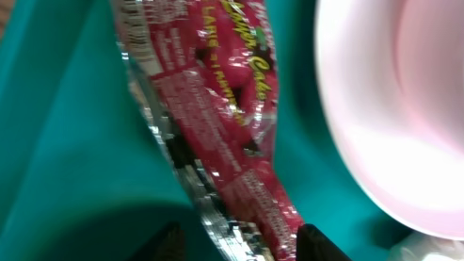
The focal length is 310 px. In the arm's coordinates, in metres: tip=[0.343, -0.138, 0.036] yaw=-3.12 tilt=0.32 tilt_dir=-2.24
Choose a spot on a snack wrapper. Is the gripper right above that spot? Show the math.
Snack wrapper: pixel (194, 25)
Where the gripper would land: (234, 226)
Gap right in the image ~ -0.012 m
Gap up in the image ~ 0.065 m
Image right, in the arm's axes = (cos(yaw), sin(yaw)) = (cos(-3.12), sin(-3.12)) = (-1.000, -0.022)
Image up, in the arm's axes = (-sin(yaw), cos(yaw)) = (0.022, -1.000)
Move = gap right * image right + gap up * image up = -0.012 * (-1.000, -0.022) + 0.065 * (0.022, -1.000) = (0.013, -0.065) m
Target = tip + move = (0.343, -0.138) + (0.013, -0.065) = (0.356, -0.203) m
Length of the move = sqrt(0.013**2 + (-0.065)**2) = 0.066 m
Lined up (within 0.02 m)? 0.066 >= 0.02, so no
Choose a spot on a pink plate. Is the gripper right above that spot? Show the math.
Pink plate: pixel (425, 184)
Where the gripper would land: (234, 226)
Gap right in the image ~ 0.095 m
Gap up in the image ~ -0.001 m
Image right, in the arm's axes = (cos(yaw), sin(yaw)) = (cos(-3.12), sin(-3.12)) = (-1.000, -0.022)
Image up, in the arm's axes = (-sin(yaw), cos(yaw)) = (0.022, -1.000)
Move = gap right * image right + gap up * image up = 0.095 * (-1.000, -0.022) + (-0.001) * (0.022, -1.000) = (-0.095, -0.001) m
Target = tip + move = (0.343, -0.138) + (-0.095, -0.001) = (0.248, -0.139) m
Length of the move = sqrt((-0.095)**2 + (-0.001)**2) = 0.095 m
Lined up (within 0.02 m)? 0.095 >= 0.02, so no
